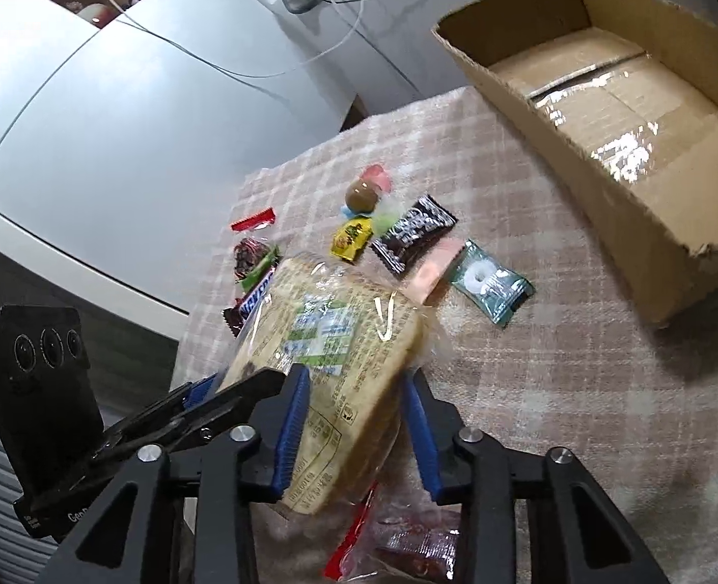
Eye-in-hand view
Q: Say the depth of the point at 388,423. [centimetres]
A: 11.6 centimetres, roughly.
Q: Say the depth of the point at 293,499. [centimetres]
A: 10.5 centimetres, roughly.
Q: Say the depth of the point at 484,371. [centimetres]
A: 13.0 centimetres, roughly.
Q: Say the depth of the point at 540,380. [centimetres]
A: 11.2 centimetres, roughly.
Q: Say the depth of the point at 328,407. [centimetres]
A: 11.4 centimetres, roughly.
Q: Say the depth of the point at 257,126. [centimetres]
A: 46.6 centimetres, roughly.
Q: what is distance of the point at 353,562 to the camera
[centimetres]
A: About 11.7 centimetres from the camera.
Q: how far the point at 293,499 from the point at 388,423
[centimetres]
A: 5.1 centimetres
